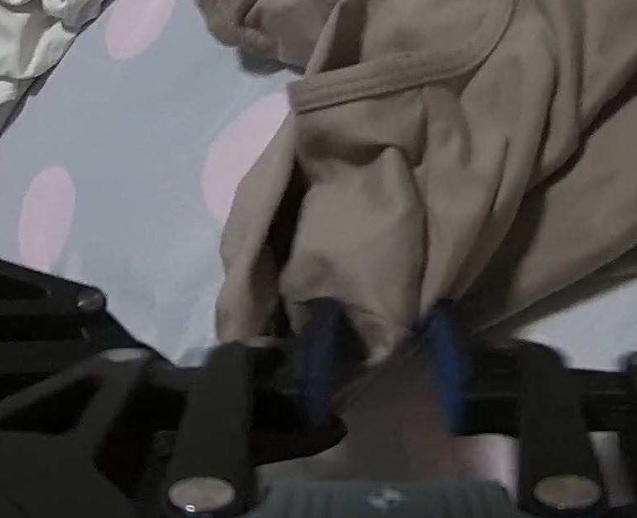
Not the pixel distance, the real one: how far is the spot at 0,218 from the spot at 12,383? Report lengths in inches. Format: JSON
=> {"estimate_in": 14.0}
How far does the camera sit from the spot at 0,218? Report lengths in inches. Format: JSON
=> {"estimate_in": 17.3}
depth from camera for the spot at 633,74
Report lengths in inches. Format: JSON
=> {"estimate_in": 6.4}
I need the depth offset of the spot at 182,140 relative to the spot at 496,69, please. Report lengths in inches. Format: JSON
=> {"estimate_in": 7.0}
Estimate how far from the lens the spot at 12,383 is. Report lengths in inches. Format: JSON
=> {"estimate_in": 5.3}
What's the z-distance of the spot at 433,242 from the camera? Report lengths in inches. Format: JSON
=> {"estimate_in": 5.7}
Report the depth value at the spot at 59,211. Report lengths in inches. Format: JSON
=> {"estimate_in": 15.3}
